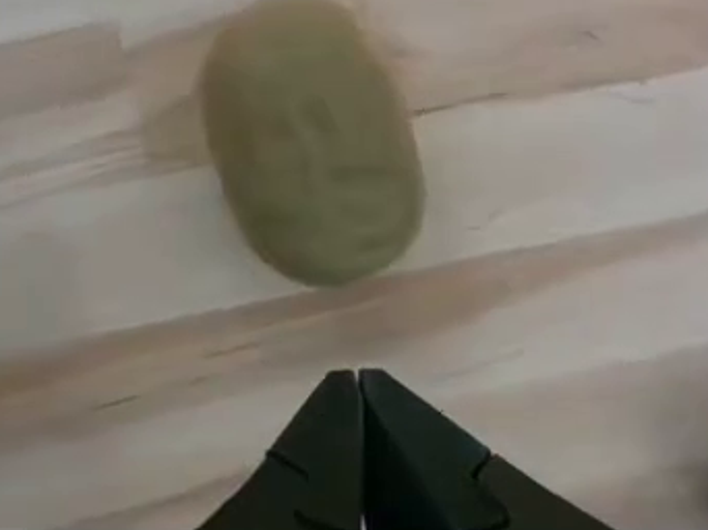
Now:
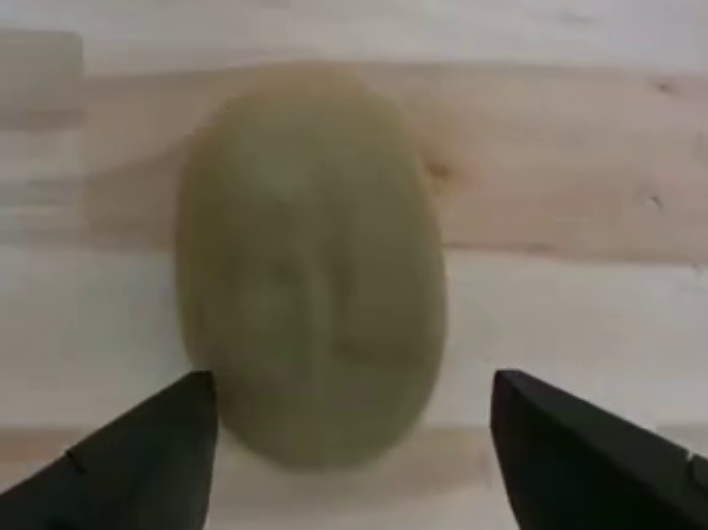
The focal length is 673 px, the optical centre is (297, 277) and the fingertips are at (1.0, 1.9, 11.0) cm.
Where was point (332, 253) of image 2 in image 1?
[313, 109]
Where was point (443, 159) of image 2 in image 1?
[398, 45]
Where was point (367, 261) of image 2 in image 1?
[340, 109]
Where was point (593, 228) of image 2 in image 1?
[538, 69]
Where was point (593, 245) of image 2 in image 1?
[542, 83]
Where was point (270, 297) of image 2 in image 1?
[275, 150]
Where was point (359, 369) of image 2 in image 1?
[355, 187]
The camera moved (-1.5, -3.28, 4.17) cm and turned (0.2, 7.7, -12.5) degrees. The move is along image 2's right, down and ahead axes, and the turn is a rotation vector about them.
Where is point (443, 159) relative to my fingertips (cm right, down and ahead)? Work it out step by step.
Match in image 1: (398, 45)
Lens distortion: small
Corrected for the turn = (398, 45) rotated by (-0.2, -7.7, 12.5) degrees = (354, 68)
Disparity in y = 68 - 159 = -91 px
Pixels from centre = 68 - 277 = -209 px
Depth = (focal length * move down - pixels from centre * move ahead) / disparity = (673 * (-3.28) - (-209) * 4.17) / (-91) = (-2207.44 - (-871.53)) / (-91) = -1335.91 / (-91) = 14.7 cm
Right of the camera = (x - centre x) * depth / focal length = (443 - 297) * 14.7 / 673 = 3.2 cm
Down from the camera = (y - centre y) * depth / focal length = (159 - 277) * 14.7 / 673 = -2.6 cm
Offset = (right, down, depth) - fingertips = (3.2, -2.6, 14.7) - (1.0, 1.9, 11.0) = (2.2, -4.5, 3.7) cm
Would closing now pinch that exact spot? no
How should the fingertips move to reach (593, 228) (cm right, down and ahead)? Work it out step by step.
Match in image 1: (538, 69)
Lens distortion: small
Corrected for the turn = (538, 69) rotated by (-0.2, -7.7, 12.5) degrees = (477, 125)
Disparity in x = 477 - 593 = -116 px
Pixels from centre = 477 - 297 = 180 px
Depth = (focal length * move right - pixels from centre * move ahead) / disparity = (673 * (-1.5) - 180 * 4.17) / (-116) = (-1009.5 - 750.6) / (-116) = -1760.1 / (-116) = 15.2 cm
Right of the camera = (x - centre x) * depth / focal length = (593 - 297) * 15.2 / 673 = 6.7 cm
Down from the camera = (y - centre y) * depth / focal length = (228 - 277) * 15.2 / 673 = -1.1 cm
Offset = (right, down, depth) - fingertips = (6.7, -1.1, 15.2) - (1.0, 1.9, 11.0) = (5.7, -3.0, 4.2) cm
Would closing now pinch that exact spot? no
